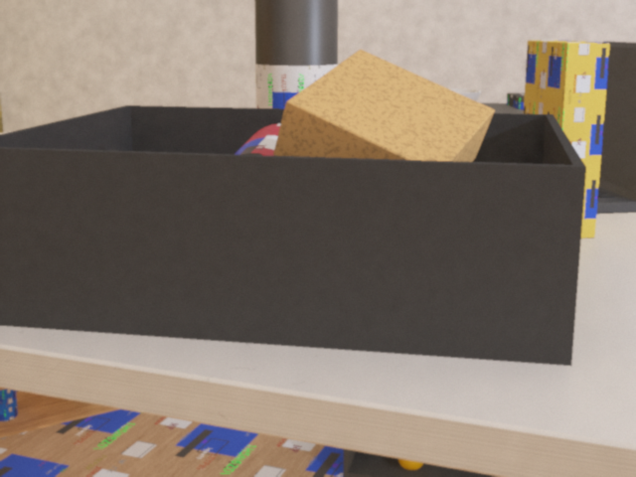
Prompt: Who's farther from the camera here, the box near <381, 116> or point <551, 60>?
Response: point <551, 60>

Prompt: does the camera sit more than 100cm from point <498, 125>
Response: no

Prompt: I'd like to know the distance between the box near <381, 116> and point <551, 60>. (in cm) No need to be exact. Just the number.
Response: 32

Prompt: What depth does the camera see point <450, 72> at in cm? No need to be exact. Just the number.
Response: 397

